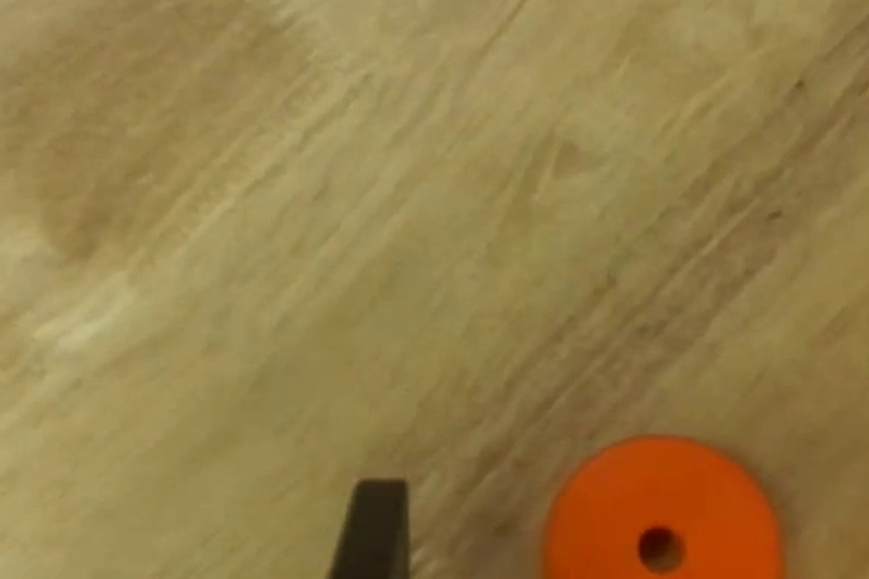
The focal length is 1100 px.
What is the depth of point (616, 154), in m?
0.193
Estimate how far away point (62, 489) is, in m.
0.183
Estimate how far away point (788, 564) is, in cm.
17.9
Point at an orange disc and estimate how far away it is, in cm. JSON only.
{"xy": [660, 533], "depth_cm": 17.3}
